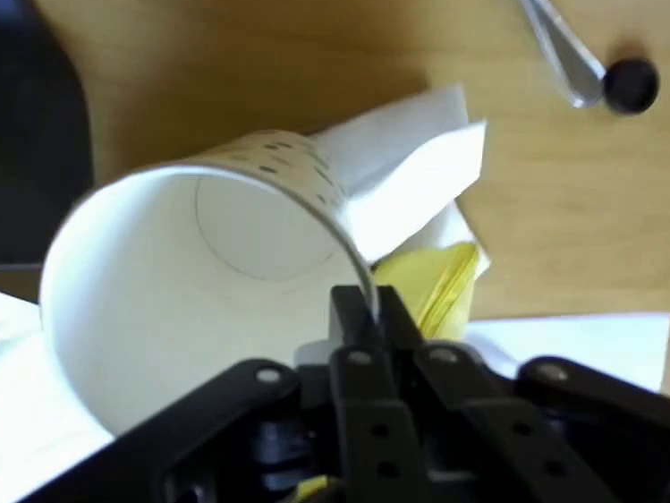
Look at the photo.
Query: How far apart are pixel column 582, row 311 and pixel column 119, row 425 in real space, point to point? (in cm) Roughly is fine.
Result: I'd say 31cm.
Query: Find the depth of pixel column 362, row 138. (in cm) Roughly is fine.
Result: It's about 29cm away.
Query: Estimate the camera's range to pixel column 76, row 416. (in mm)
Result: Pixel column 76, row 416 sits about 314mm away.
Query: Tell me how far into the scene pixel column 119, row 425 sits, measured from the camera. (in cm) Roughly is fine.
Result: Roughly 17cm from the viewpoint.
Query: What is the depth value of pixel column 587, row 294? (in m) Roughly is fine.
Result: Depth: 0.40m.
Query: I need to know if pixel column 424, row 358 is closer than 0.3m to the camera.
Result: Yes
